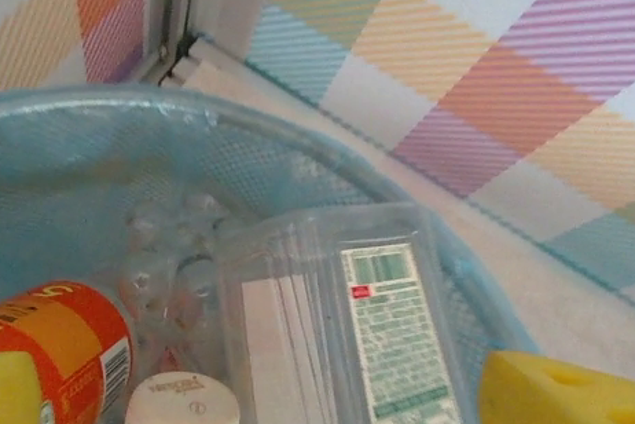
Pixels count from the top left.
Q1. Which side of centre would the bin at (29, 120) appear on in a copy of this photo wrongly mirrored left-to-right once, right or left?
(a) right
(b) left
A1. a

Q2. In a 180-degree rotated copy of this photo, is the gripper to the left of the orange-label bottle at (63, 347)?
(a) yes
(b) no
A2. a

